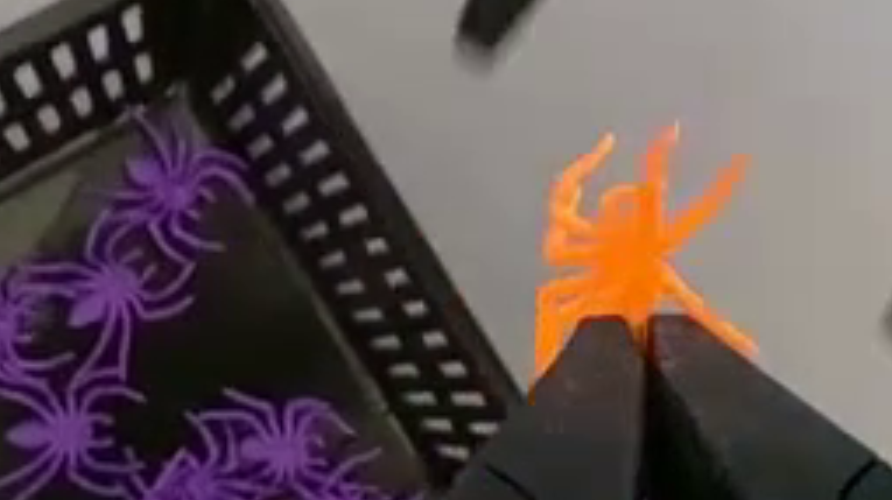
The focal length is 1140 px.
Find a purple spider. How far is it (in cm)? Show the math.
Location: (180, 173)
Edge pixels: (157, 246), (199, 146)
Apparent size = √((199 − 157)² + (246 − 146)²) = 108 px
Actual size ≈ 2.3 cm
Distance from the camera = focal length × actual size / apparent size = 1140 × 2.3 / 108 = 24.3 cm
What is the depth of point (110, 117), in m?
0.242
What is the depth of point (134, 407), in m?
0.239
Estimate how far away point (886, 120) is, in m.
0.297
